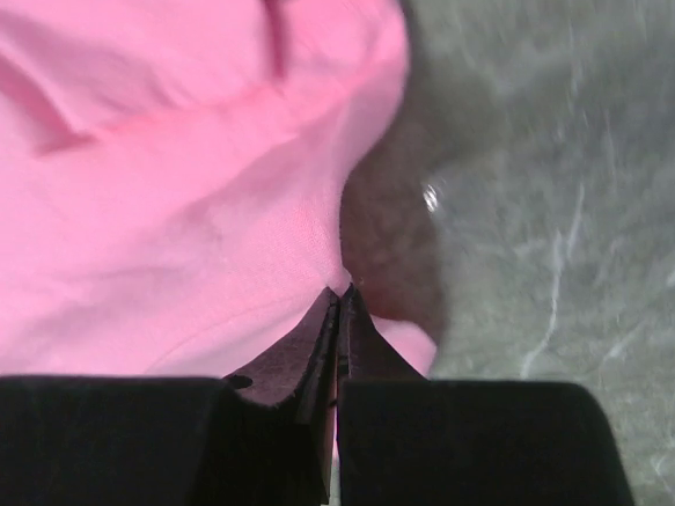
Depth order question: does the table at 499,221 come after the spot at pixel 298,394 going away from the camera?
yep
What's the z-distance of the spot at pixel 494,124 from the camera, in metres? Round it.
0.17m
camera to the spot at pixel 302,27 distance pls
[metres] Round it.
0.17m
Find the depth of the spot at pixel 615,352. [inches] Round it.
8in
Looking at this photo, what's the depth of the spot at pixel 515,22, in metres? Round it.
0.16m
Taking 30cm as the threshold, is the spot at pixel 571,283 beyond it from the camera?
nope
